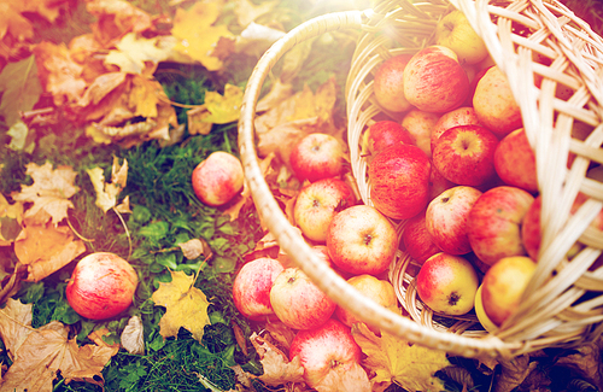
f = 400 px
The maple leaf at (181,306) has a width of 0.058m.
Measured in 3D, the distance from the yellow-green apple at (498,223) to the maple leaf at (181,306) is 0.336m.
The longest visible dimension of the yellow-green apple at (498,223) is 0.067m.
